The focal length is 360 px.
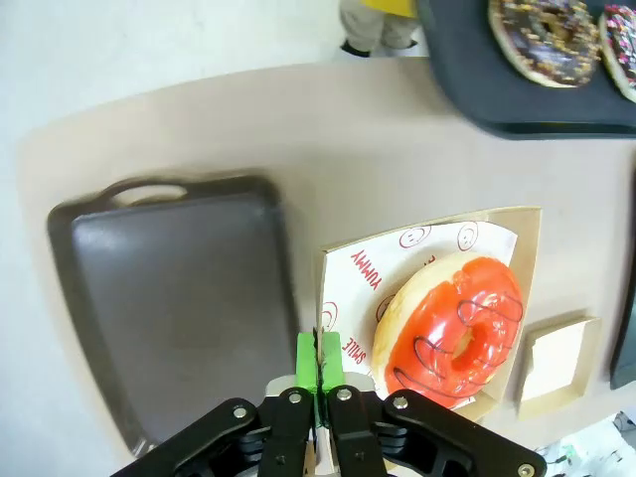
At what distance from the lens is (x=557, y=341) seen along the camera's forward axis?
0.409 meters

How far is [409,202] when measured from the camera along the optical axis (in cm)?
35.9

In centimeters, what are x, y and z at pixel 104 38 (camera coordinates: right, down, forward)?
(-79.2, -76.3, 101.7)

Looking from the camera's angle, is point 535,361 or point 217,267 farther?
point 535,361

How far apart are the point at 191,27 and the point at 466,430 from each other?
1.331 meters

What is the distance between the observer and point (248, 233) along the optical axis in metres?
0.361

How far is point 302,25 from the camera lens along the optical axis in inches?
41.37

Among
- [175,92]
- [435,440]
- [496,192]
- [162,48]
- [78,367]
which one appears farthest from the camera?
[162,48]

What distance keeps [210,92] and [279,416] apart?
322 mm

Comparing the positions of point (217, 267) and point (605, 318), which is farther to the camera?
point (605, 318)

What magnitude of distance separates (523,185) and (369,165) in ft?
0.592

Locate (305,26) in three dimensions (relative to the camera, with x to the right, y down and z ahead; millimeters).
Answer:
(-41, -724, 1052)

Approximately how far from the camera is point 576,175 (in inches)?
13.91

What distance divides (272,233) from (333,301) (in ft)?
0.724

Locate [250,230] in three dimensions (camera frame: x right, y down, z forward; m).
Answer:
(-0.068, -0.013, 0.360)

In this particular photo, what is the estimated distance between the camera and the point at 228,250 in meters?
0.365

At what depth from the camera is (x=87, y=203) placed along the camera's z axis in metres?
0.330

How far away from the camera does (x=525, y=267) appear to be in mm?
174

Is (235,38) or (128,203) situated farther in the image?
(235,38)

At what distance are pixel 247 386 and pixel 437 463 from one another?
36.4 cm

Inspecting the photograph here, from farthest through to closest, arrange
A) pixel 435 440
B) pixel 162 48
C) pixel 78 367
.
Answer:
pixel 162 48 > pixel 78 367 > pixel 435 440

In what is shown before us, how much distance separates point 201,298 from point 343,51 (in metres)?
1.007

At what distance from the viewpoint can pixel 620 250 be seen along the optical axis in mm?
380
